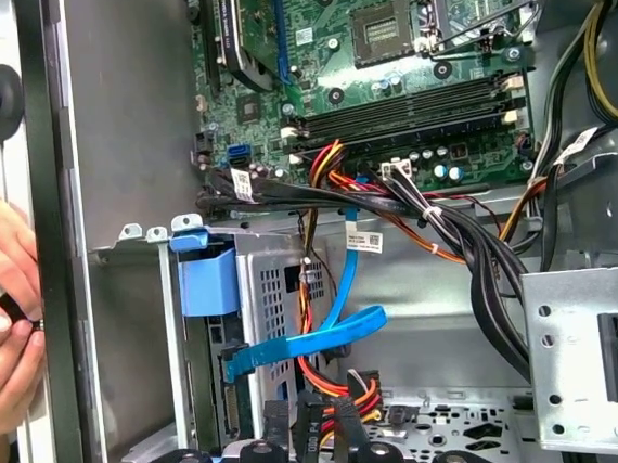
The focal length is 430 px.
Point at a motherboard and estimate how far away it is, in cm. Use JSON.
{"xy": [406, 72], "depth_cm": 29.8}
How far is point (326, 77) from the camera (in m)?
0.320
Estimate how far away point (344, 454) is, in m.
0.129
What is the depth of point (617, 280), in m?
0.136
